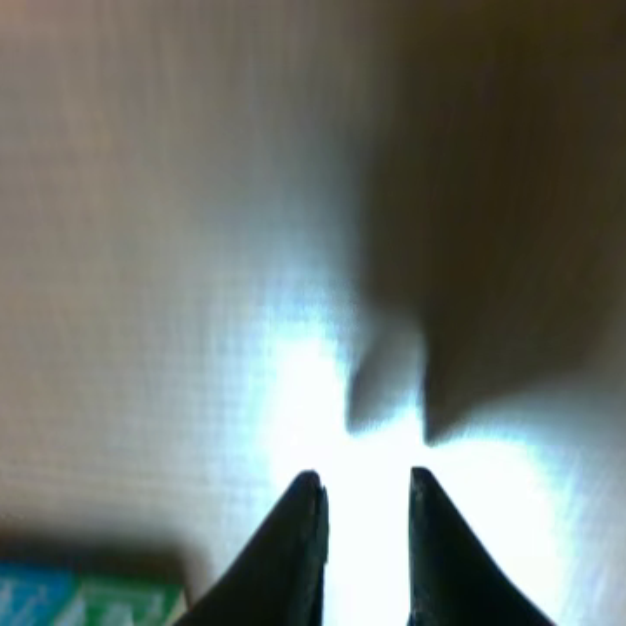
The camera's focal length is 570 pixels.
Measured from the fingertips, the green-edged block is 7.4 centimetres away.
